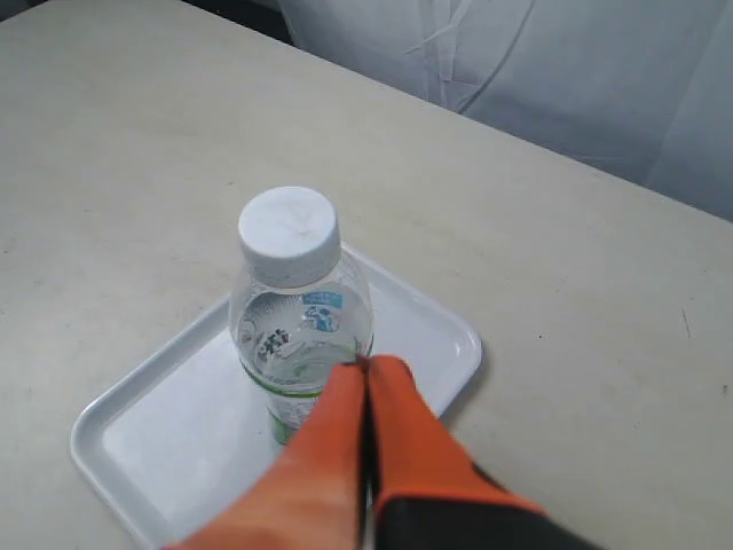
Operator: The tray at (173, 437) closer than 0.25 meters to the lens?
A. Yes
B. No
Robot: B.
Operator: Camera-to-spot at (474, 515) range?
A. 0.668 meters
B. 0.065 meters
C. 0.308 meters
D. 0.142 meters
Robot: B.
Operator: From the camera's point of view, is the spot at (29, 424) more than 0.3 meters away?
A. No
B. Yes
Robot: B.
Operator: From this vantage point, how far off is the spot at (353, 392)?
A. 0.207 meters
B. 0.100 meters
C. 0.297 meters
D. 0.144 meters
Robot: B.
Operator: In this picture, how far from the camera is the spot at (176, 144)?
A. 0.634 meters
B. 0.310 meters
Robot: A.
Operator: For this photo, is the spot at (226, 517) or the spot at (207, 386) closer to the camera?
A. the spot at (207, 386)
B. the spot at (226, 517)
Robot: B.
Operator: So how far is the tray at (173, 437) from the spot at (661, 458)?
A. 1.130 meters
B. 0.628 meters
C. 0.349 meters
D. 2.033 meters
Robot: C.
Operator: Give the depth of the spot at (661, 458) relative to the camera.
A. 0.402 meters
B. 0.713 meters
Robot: A.
